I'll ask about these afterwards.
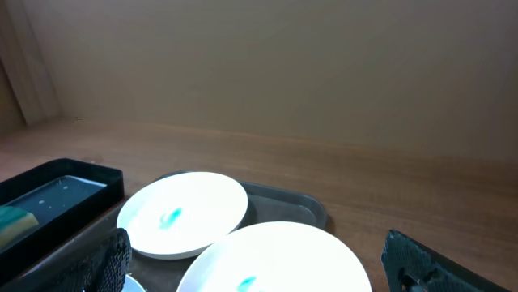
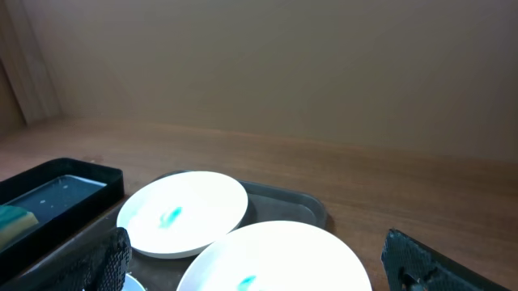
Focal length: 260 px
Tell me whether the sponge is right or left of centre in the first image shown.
Left
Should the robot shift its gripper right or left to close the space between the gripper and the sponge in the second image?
Left
